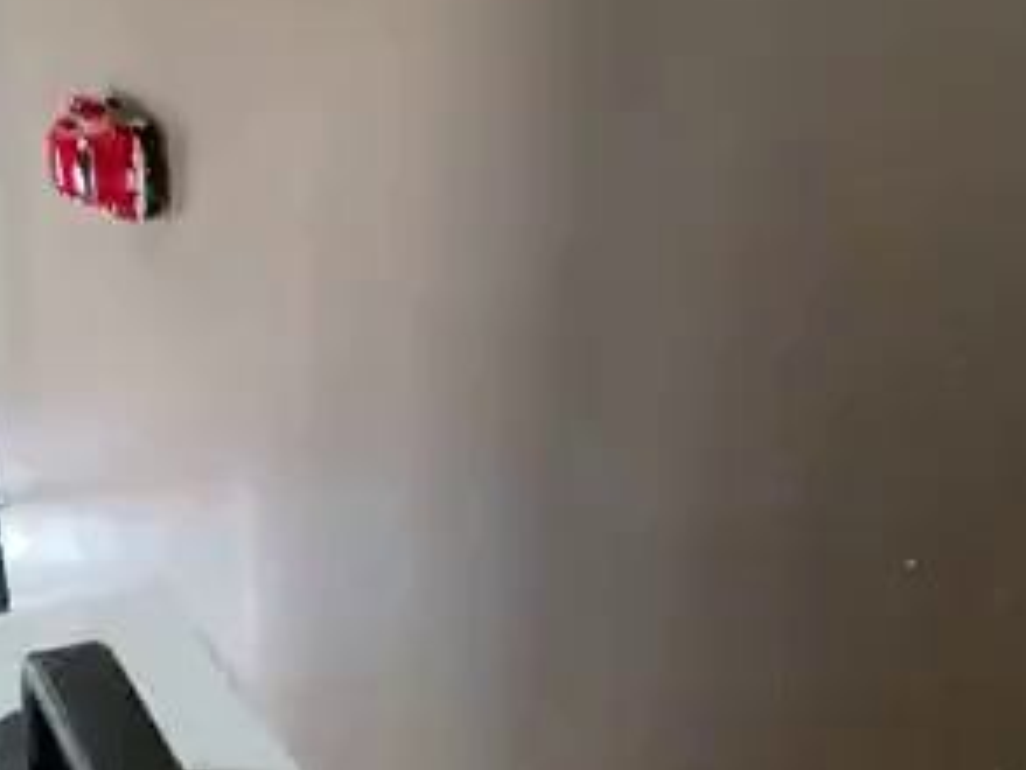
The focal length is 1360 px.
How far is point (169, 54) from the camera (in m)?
0.597
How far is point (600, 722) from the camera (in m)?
0.377
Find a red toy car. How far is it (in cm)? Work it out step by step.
Pixel: (103, 141)
Edge pixels: (106, 99), (106, 211)
Apparent span = 211 - 99 = 112 px
Physical span ~ 5.7 cm
Depth = focal length * physical span / apparent span = 1360 * 5.7 / 112 = 69.2 cm
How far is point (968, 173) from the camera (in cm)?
23.1
